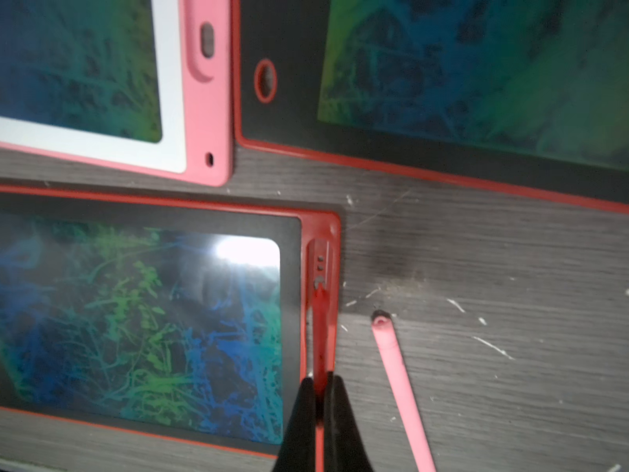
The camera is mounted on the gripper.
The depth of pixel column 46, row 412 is 7 inches.
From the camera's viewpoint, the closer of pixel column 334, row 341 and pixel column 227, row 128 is pixel column 227, row 128.
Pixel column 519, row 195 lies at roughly 3 inches from the camera.
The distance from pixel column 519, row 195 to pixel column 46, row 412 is 11 inches.
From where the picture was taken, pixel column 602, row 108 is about 3 inches away.
